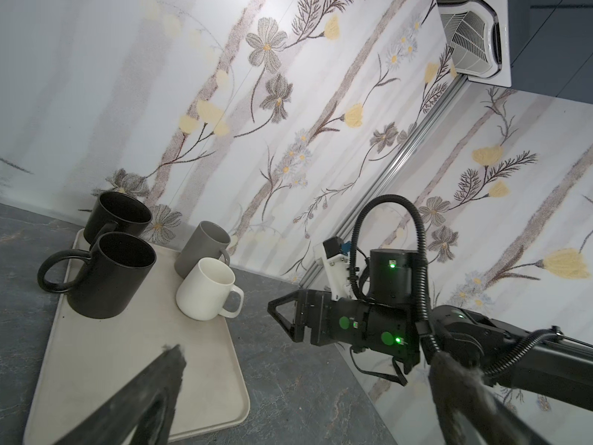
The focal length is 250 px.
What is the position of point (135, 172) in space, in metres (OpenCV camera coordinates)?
(-0.352, -0.102, 0.557)

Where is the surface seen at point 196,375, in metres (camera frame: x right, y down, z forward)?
(-0.161, 0.230, 0.410)

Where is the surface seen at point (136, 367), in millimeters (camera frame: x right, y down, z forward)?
(-226, 192, 363)

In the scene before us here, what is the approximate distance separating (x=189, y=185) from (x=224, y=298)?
28.7 centimetres

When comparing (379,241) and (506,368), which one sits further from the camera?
(379,241)

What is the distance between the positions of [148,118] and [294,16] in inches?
15.03

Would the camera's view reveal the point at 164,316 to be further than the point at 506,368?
Yes

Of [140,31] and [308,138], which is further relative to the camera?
[308,138]

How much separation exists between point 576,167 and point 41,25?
1.14 meters

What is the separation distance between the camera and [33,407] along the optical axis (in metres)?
0.27

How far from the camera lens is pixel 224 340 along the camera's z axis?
19.87 inches

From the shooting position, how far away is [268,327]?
0.64 metres

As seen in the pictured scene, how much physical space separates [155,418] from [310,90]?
70.0 cm

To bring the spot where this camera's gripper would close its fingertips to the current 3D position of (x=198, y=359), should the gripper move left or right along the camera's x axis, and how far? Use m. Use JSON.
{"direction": "left", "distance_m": 0.170}

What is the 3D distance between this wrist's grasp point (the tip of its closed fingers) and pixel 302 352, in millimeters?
613

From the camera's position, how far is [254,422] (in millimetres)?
412

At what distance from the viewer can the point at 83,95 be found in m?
0.46

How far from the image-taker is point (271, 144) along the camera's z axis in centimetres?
68.5

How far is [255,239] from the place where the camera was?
819 mm

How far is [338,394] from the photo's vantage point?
0.61 metres

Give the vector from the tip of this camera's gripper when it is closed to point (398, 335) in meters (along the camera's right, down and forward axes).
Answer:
(0.120, 0.075, 0.198)

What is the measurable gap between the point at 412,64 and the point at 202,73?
638mm

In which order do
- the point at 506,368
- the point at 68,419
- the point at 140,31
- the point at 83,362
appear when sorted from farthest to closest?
the point at 140,31 → the point at 83,362 → the point at 68,419 → the point at 506,368

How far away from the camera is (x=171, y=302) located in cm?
49.5

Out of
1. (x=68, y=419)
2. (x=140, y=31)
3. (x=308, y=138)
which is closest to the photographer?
(x=68, y=419)

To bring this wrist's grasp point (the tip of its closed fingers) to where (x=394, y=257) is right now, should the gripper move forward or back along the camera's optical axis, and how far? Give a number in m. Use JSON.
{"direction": "forward", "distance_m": 0.205}

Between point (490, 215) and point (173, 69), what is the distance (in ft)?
2.86
